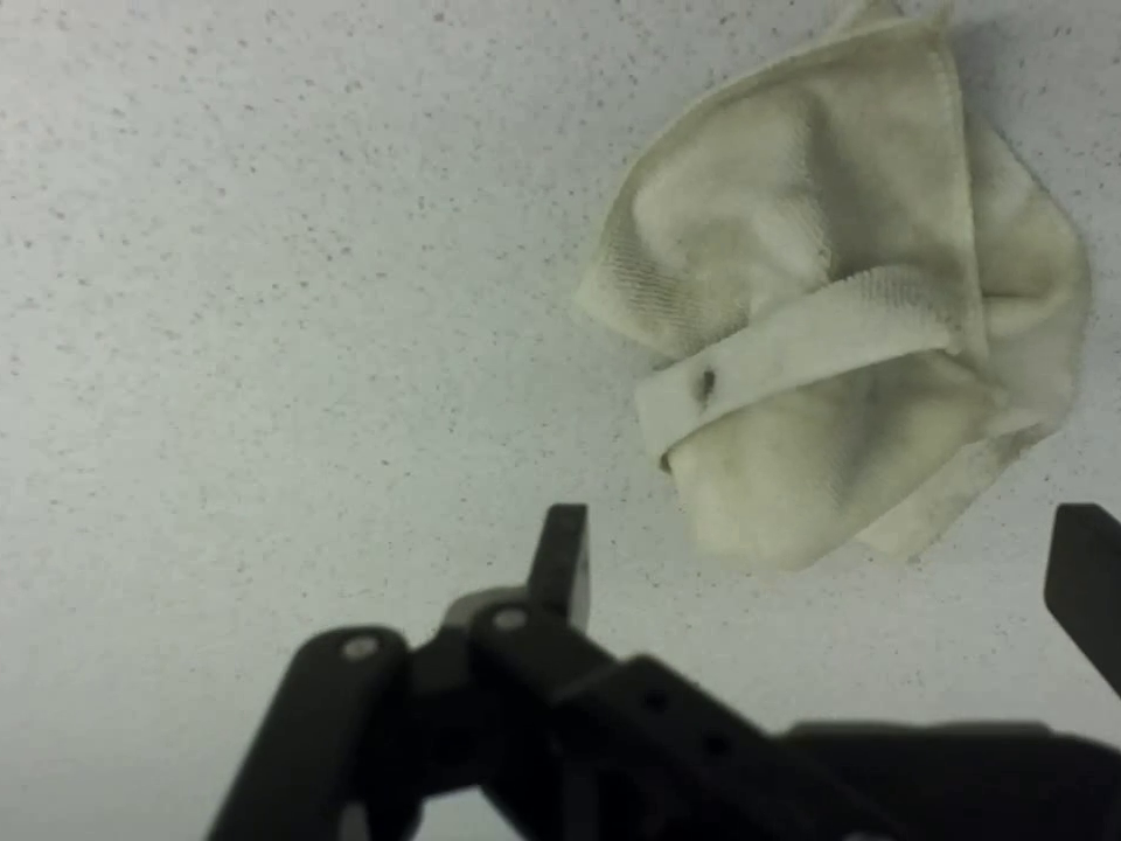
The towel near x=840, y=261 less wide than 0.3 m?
Yes.

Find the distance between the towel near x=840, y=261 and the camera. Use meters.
Approximately 0.285 m.

